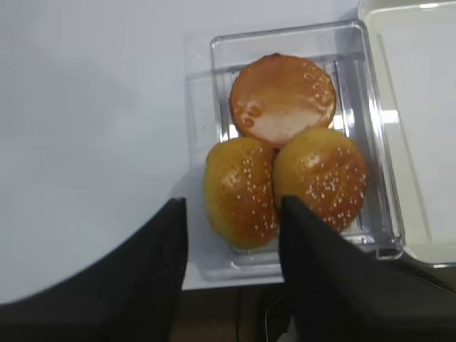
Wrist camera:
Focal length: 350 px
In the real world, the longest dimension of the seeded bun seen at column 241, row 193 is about 3 inches.
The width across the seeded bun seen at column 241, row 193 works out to 2 inches.
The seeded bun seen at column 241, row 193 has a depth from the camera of 10 inches.
